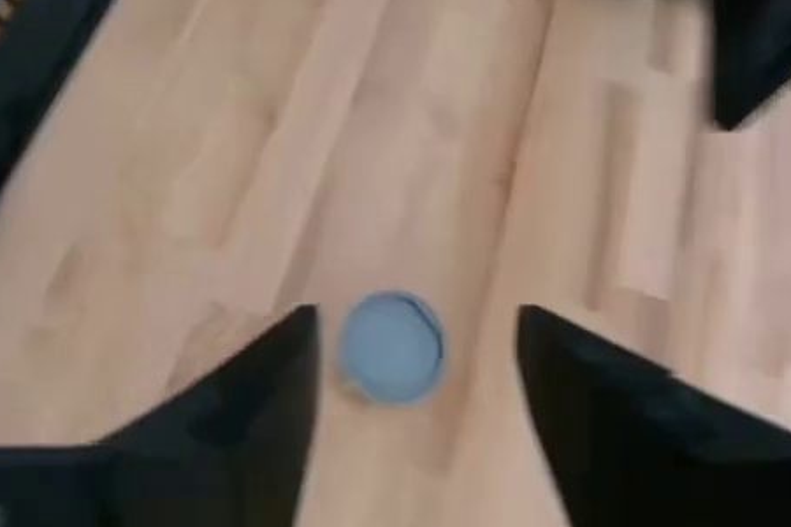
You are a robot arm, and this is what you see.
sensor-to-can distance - 33 centimetres
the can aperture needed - 6 centimetres
